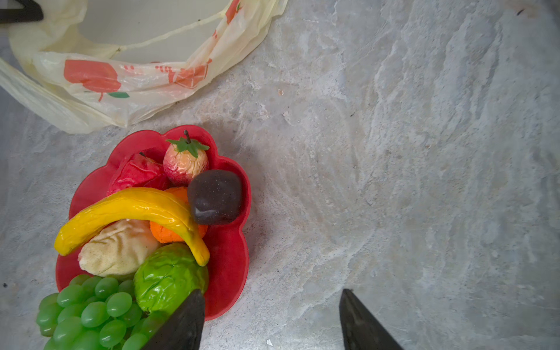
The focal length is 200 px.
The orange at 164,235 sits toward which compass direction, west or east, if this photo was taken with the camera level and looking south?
east
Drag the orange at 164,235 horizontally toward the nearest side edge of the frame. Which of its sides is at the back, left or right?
right
